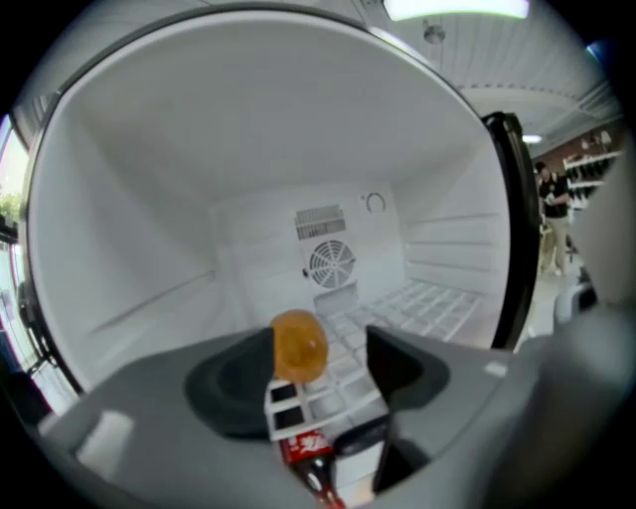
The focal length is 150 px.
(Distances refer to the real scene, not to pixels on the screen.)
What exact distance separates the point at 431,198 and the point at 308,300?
0.273 m

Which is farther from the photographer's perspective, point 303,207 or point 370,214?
point 370,214

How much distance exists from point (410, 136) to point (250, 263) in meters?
0.264

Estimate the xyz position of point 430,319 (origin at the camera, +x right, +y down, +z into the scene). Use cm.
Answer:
(14.9, 8.7, 16.4)

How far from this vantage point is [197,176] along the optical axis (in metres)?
0.109

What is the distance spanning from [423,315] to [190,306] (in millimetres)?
274

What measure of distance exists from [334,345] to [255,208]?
0.221 meters

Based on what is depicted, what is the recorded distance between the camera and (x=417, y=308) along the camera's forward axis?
19.8 centimetres

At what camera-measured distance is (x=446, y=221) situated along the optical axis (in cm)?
19.7

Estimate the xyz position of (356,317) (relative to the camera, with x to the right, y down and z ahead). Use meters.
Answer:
(0.059, 0.101, 0.224)

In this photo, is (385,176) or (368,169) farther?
(385,176)

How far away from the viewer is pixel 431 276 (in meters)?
0.249

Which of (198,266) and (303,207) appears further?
(303,207)

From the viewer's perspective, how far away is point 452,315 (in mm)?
154

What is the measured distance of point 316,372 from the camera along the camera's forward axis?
0.375 ft

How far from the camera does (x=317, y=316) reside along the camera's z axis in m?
0.251

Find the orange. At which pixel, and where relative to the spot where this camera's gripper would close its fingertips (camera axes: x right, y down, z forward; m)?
(298,345), offset (-0.026, 0.027, 0.010)

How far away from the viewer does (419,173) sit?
214 mm
